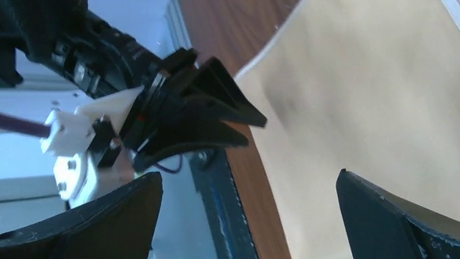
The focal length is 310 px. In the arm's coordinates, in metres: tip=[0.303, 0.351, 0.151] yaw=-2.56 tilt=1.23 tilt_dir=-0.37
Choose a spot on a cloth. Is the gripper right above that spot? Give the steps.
Cloth: at (368, 86)
Going straight down, the gripper lands at: (410, 163)
Gap right in the image ≈ -0.034 m
Gap up in the image ≈ 0.059 m
Image right, in the arm's axes = (cos(yaw), sin(yaw)) = (cos(-2.56), sin(-2.56)) = (-0.836, -0.549)
Image up, in the arm's axes = (-sin(yaw), cos(yaw)) = (0.549, -0.836)
Move = gap right × image right + gap up × image up = -0.034 × (-0.836, -0.549) + 0.059 × (0.549, -0.836) = (0.061, -0.031) m
Goal = tip + move = (0.303, 0.351) + (0.061, -0.031) = (0.364, 0.320) m
Length of the move = √(0.061² + (-0.031)²) = 0.068 m
Lined up (within 0.02 m)? 0.068 ≥ 0.02, so no
